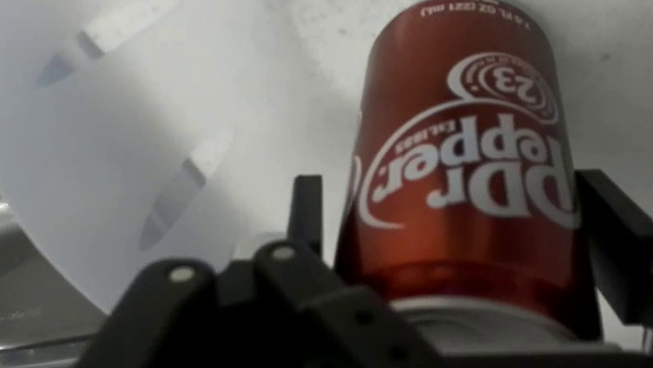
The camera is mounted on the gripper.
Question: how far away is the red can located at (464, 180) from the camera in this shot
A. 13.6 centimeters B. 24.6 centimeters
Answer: A. 13.6 centimeters

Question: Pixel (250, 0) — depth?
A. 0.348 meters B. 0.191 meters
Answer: B. 0.191 meters

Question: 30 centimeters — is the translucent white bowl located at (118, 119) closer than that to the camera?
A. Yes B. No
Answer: A. Yes

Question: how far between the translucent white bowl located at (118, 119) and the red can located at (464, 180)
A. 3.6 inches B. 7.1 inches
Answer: A. 3.6 inches

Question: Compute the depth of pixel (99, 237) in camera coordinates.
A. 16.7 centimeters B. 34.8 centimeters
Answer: A. 16.7 centimeters

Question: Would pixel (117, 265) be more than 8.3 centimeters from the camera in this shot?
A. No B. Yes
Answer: B. Yes

